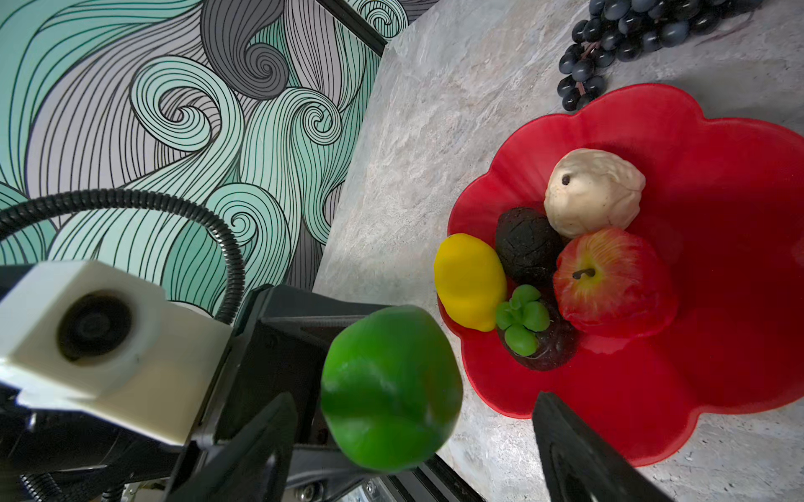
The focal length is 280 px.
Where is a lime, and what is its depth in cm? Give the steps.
Position in the image: (392, 387)
Edge pixels: (326, 422), (455, 359)
Apparent size = √((455 - 326)² + (422 - 359)²) = 144 px
Real size ≈ 4.4 cm
Distance from the camera = focal length × real size / apparent size = 280 × 4.4 / 144 = 8.6 cm
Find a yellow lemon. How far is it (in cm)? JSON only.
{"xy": [470, 287], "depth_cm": 24.9}
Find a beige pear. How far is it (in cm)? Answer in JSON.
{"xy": [593, 198], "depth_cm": 19.1}
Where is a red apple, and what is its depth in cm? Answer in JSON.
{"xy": [614, 278], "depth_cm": 17.3}
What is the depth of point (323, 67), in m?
0.70
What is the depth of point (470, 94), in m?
0.44
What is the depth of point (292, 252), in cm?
70.5
